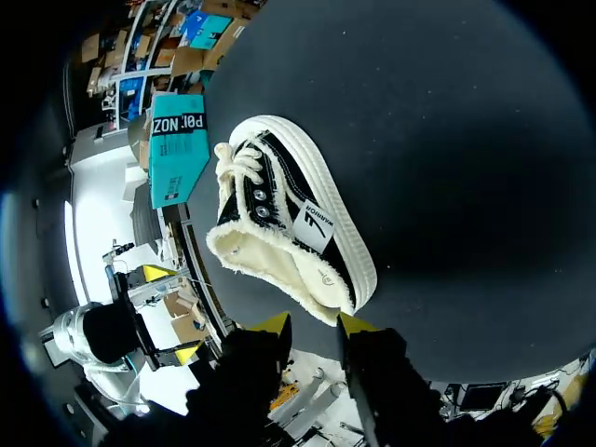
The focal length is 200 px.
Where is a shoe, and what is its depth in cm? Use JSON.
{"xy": [286, 232], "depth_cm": 14.6}
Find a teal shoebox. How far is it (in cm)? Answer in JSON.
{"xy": [179, 146], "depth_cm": 33.4}
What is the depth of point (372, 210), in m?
0.173
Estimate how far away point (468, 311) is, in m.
0.125
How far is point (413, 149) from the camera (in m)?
0.131
